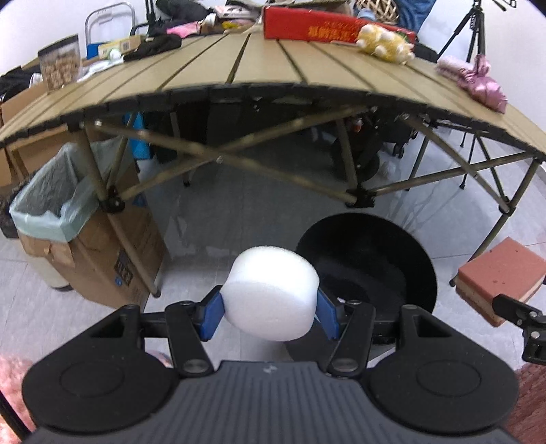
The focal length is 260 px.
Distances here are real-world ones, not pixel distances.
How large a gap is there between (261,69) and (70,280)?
0.605m

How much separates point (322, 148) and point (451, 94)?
836 millimetres

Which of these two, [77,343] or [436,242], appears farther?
[436,242]

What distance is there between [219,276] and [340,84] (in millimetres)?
546

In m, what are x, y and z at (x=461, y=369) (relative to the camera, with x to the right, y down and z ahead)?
(0.051, 0.038, 0.046)

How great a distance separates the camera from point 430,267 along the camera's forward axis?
1.079 ft

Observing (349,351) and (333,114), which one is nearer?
(349,351)

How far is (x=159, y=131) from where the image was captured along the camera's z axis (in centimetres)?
83.8

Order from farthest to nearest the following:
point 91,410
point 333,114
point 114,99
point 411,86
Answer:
1. point 333,114
2. point 411,86
3. point 114,99
4. point 91,410

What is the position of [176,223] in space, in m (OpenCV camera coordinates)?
(-0.293, -0.018, 0.748)

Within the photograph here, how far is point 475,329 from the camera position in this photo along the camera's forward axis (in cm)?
50.9

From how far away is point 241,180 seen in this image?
890 millimetres

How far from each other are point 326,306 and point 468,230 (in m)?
0.970

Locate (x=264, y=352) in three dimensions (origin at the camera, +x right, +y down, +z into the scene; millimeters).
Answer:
(-16, 266, 505)

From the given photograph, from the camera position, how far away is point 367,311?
0.091 m

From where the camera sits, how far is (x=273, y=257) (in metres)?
0.137

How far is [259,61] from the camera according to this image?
0.234 m

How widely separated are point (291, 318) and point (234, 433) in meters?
0.096

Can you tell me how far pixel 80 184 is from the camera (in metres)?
0.316

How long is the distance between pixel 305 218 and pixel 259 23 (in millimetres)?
650

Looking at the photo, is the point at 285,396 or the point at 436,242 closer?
the point at 285,396

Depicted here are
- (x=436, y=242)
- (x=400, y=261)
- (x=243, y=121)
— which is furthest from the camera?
(x=243, y=121)

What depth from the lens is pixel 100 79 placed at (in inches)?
9.79
